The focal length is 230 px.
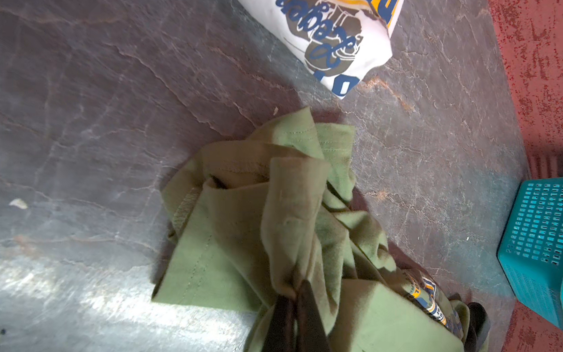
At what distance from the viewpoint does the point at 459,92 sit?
0.315 m

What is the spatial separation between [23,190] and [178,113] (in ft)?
0.250

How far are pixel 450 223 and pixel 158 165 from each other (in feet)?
1.347

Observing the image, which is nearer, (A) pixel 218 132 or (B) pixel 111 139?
(B) pixel 111 139

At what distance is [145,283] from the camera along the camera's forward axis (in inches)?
5.79

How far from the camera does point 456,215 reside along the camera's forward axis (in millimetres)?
362

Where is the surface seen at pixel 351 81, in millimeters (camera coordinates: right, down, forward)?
(54, -67, 169)

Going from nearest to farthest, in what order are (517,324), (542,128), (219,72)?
1. (219,72)
2. (542,128)
3. (517,324)

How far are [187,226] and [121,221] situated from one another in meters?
0.035

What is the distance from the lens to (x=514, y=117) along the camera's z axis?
1.457 feet

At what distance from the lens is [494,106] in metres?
0.386

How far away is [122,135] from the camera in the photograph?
0.130 metres

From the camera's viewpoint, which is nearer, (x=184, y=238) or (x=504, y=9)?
(x=184, y=238)

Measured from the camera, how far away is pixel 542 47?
35.3 cm

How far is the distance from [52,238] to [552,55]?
0.658 m

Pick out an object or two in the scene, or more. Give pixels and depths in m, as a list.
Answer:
- worktop (58,289): 0.127 m

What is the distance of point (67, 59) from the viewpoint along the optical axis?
0.376 ft

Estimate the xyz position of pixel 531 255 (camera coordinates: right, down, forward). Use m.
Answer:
(0.496, 0.148, 0.434)
